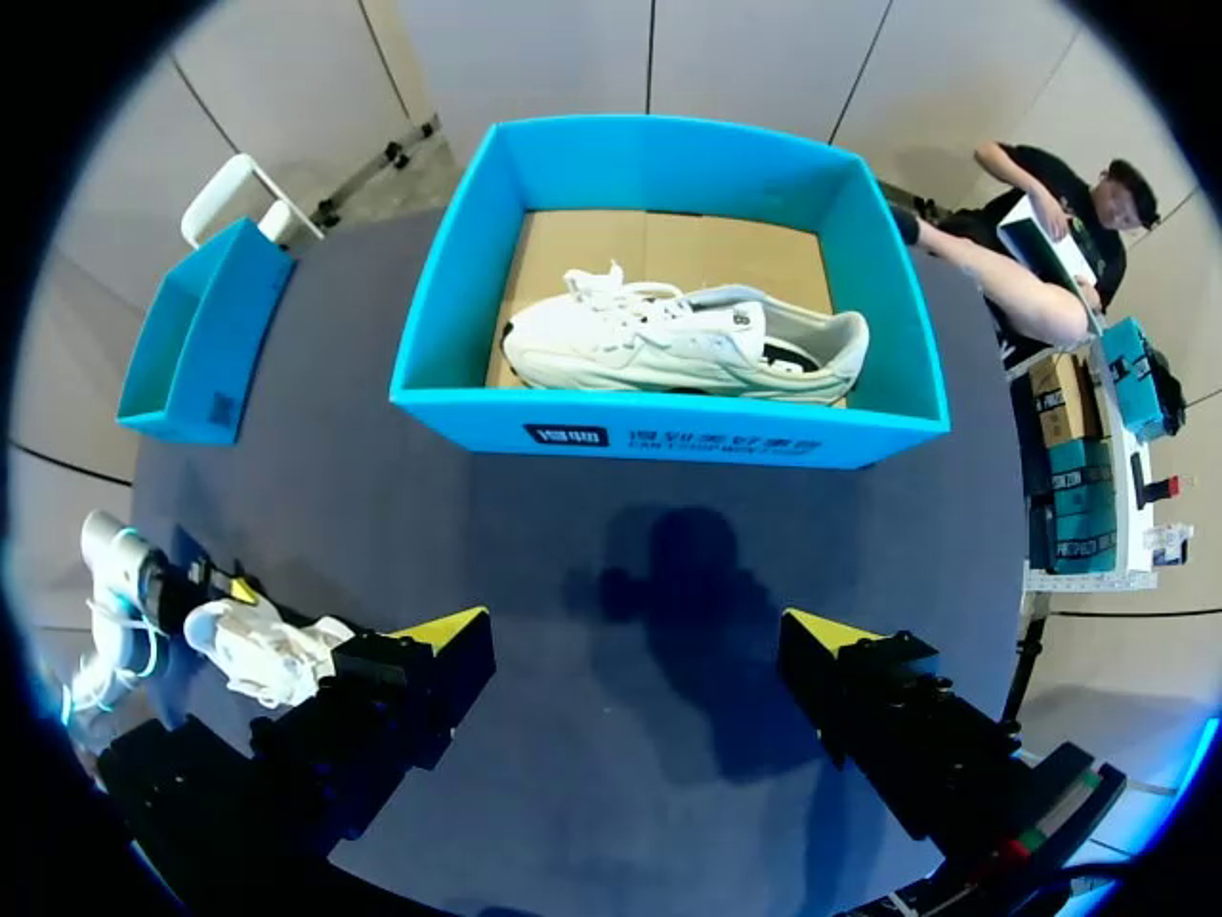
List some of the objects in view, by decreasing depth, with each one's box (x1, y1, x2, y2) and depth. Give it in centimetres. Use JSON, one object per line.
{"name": "brown cardboard box", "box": [485, 210, 832, 388], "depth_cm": 38.7}
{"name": "white sneaker", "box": [502, 264, 869, 403], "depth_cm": 27.9}
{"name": "teal box", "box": [390, 115, 951, 468], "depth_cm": 27.6}

